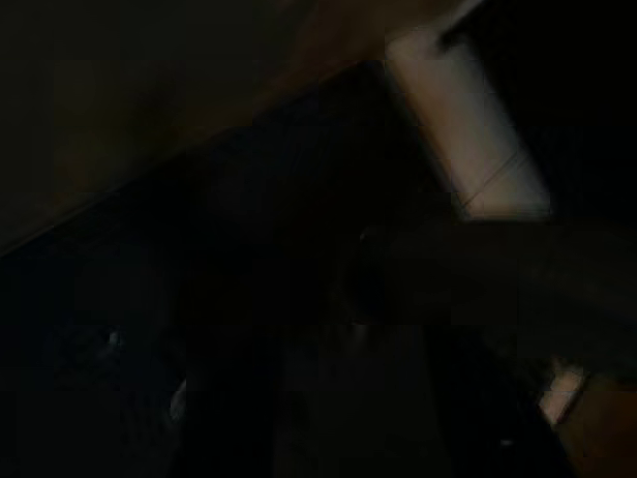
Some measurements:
Pixel (423,131) appears at a camera distance of 93.5 centimetres.
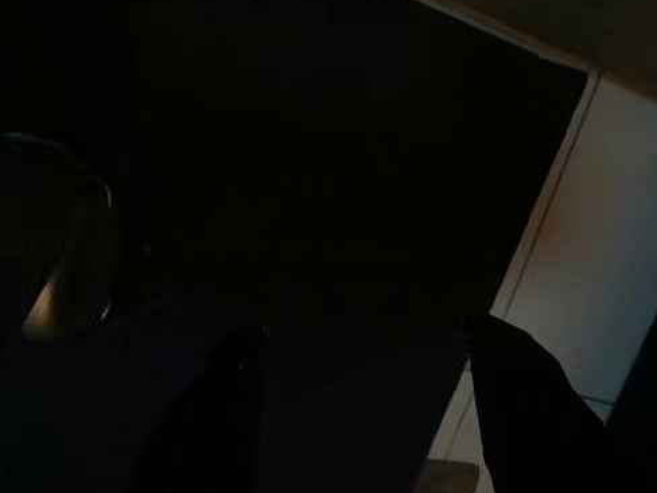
Pixel (333,47) appears at a camera distance of 60.9 centimetres.
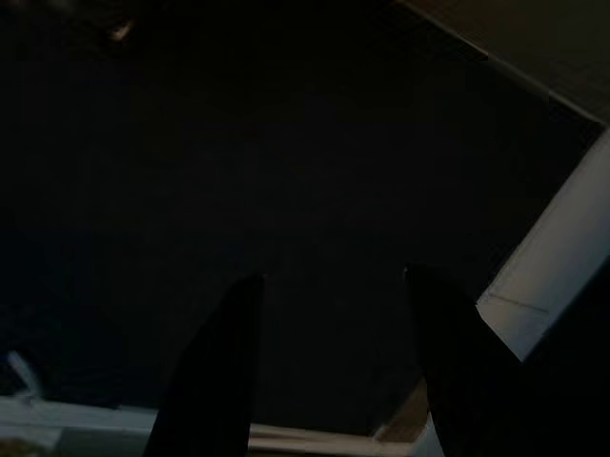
Pixel (416,203) appears at a camera distance of 77.7 centimetres.
